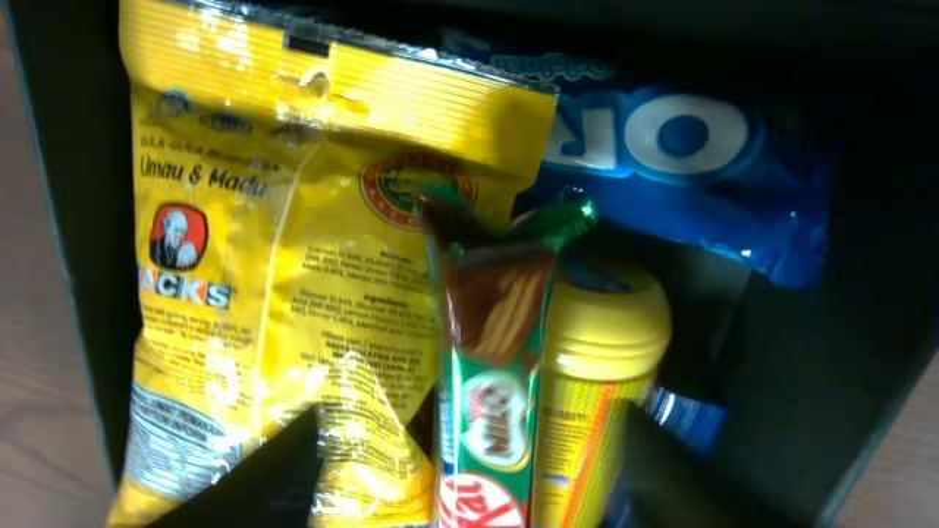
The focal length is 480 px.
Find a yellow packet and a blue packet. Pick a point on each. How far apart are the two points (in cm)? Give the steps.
Yellow packet: pixel (304, 118), depth ≈ 12.6 cm
Blue packet: pixel (693, 173), depth ≈ 11.9 cm
Offset across the image ≈ 10.1 cm
Depth offset = 12.6 - 11.9 = 0.7 cm
Distance = √(offset across the image² + depth offset²) = √(10.1² + 0.7²) = 10.1 cm
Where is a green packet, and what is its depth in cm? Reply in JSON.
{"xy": [490, 264], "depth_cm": 9.6}
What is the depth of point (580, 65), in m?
0.120
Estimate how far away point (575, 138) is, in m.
0.118
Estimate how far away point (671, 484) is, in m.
0.065
